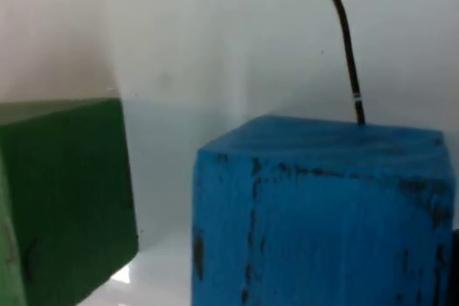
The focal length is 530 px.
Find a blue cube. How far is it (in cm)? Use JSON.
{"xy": [323, 224], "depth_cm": 9.9}
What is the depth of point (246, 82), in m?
0.15
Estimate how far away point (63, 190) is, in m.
0.13
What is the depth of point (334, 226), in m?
0.10
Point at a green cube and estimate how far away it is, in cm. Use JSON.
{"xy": [61, 198], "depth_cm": 13.1}
